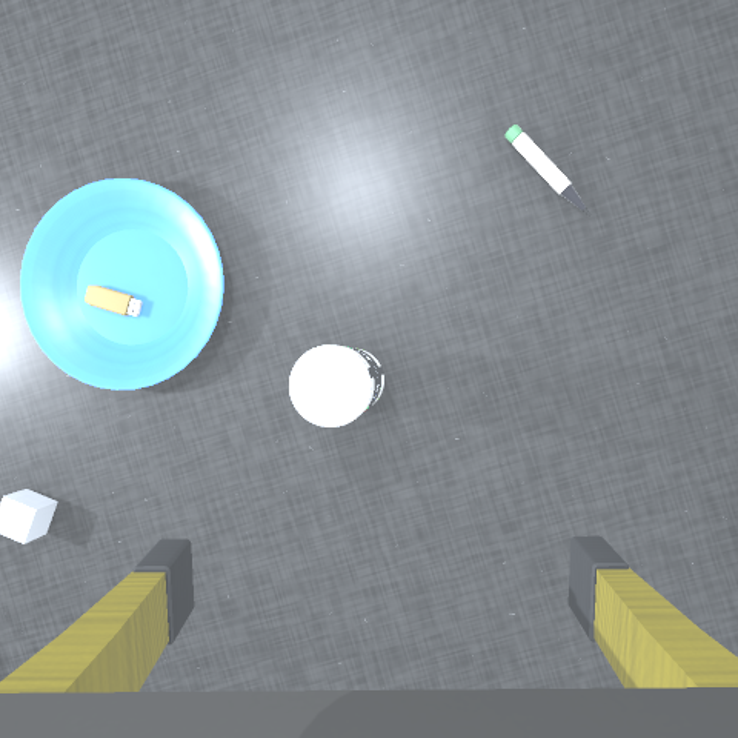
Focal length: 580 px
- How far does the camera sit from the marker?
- Around 47.2 cm
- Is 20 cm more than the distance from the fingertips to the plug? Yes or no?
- No
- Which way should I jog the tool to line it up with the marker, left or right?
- Right
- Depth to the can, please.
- Around 36.4 cm
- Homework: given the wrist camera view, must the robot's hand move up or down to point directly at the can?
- Up
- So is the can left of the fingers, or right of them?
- Left
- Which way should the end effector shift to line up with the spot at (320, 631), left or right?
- Left
